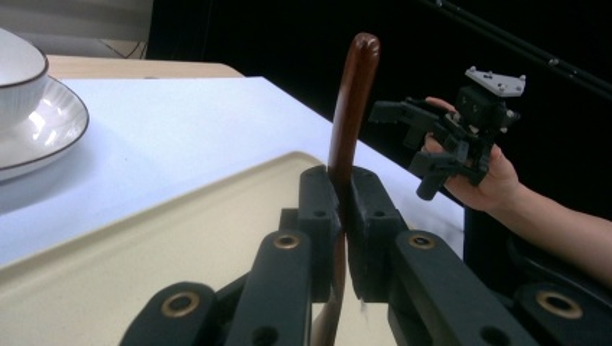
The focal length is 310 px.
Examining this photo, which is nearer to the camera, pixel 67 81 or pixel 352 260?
pixel 352 260

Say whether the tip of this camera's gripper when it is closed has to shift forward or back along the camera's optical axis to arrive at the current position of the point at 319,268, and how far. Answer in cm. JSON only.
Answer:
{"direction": "back", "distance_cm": 3.6}

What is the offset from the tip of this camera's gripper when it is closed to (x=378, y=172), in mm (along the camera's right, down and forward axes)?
(118, -9, 438)

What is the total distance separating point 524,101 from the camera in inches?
41.43

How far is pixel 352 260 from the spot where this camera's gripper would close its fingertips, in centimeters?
3.1

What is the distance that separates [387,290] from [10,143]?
12.01 inches

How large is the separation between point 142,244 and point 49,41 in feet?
6.21

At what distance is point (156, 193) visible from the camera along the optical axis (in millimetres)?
280

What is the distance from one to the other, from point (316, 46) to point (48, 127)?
1.20 metres

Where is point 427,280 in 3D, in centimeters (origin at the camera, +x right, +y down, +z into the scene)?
(2.3, 2.0, 5.8)

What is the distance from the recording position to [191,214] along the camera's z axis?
0.897 feet

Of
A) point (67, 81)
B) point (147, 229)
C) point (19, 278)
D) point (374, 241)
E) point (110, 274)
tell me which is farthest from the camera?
point (67, 81)

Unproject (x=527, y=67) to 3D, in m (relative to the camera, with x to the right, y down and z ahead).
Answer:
(0.729, -0.351, 1.024)

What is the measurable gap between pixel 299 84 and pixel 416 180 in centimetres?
93.9

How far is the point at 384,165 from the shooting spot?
59.7 cm

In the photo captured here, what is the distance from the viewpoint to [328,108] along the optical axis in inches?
54.56

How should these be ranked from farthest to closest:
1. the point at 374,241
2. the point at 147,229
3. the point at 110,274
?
the point at 147,229, the point at 110,274, the point at 374,241

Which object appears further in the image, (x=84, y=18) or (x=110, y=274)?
(x=84, y=18)

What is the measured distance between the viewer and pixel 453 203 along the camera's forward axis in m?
0.60

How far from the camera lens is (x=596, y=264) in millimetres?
400

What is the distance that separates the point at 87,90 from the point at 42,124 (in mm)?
108

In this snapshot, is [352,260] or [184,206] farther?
[184,206]

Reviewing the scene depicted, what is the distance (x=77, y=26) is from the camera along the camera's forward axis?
4.621 feet

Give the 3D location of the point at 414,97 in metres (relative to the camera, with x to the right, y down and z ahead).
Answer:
(0.418, -0.293, 1.203)

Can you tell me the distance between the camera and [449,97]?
45.30 inches

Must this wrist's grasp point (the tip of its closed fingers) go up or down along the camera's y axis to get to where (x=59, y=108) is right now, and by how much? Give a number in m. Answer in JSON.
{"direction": "up", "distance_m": 0.065}

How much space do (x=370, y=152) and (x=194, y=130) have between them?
0.35m
